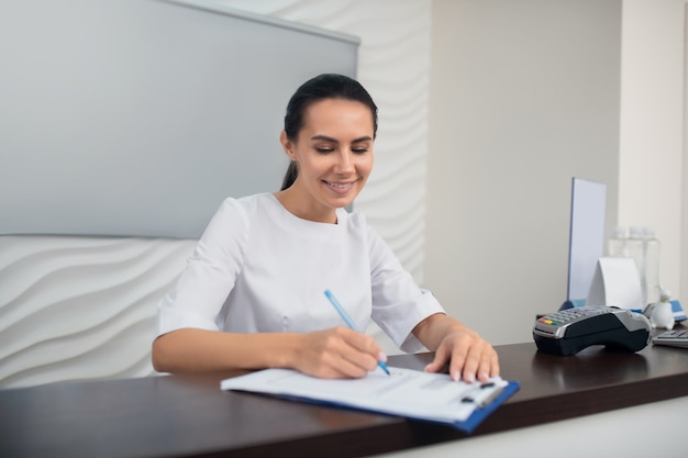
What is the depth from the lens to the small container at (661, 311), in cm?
202.5
